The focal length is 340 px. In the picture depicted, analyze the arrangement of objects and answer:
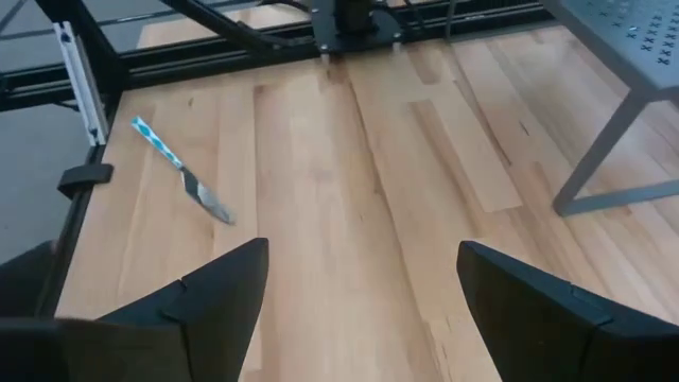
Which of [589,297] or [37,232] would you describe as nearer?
[589,297]

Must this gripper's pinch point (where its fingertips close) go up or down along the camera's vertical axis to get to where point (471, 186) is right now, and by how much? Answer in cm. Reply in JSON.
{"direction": "up", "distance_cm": 2.5}

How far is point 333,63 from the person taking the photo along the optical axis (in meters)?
0.506

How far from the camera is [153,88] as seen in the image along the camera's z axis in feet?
1.654

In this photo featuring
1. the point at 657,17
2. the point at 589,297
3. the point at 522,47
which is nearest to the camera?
the point at 589,297

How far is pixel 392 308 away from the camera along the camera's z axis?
0.983 ft

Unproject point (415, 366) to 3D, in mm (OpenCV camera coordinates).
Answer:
(63, 139, 272)

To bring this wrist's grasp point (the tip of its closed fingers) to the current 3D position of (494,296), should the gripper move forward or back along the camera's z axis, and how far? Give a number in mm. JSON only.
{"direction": "back", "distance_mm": 24}

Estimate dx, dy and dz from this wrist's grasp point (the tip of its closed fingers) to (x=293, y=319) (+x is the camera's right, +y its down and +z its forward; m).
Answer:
(-0.048, 0.093, 0.191)

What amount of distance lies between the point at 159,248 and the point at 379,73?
356 millimetres

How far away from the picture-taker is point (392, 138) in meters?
0.413

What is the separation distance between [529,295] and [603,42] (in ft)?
0.869

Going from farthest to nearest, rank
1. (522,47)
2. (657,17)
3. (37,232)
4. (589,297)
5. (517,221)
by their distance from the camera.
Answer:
(522,47)
(37,232)
(517,221)
(657,17)
(589,297)

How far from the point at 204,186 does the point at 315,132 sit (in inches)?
5.78

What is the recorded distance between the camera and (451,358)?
274 millimetres

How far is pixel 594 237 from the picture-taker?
0.322 meters

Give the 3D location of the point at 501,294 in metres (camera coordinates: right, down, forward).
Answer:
(0.040, 0.025, 0.082)

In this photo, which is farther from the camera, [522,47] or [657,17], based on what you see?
[522,47]

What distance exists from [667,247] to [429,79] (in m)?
0.314

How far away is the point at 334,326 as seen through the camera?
0.966 feet

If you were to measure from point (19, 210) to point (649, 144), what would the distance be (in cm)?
72.0

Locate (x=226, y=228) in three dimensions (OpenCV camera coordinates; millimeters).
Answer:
(-114, 37, 358)

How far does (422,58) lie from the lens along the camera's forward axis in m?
0.495

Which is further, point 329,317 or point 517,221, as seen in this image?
point 517,221

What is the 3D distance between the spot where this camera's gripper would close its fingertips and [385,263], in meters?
0.223

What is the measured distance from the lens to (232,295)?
79mm

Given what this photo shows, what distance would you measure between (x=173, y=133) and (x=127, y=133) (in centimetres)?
6.6
